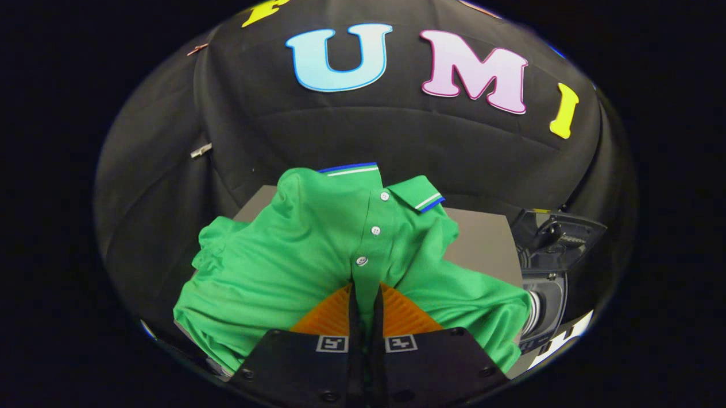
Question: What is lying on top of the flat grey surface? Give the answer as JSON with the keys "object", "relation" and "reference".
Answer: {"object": "green polo shirt", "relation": "on", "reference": "flat grey surface"}

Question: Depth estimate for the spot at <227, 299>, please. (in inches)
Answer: 4.6 inches or so.

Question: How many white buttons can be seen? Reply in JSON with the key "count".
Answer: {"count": 3}

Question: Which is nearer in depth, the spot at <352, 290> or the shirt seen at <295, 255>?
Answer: Should be the spot at <352, 290>.

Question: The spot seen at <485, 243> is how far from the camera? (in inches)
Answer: Close to 7.4 inches.

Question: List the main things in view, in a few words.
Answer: Green polo shirt, colorful letters, black fabric, gripper with orange parts

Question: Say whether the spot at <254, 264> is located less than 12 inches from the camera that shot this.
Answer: yes

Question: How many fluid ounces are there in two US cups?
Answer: Two US cups are 16 fluid ounces.

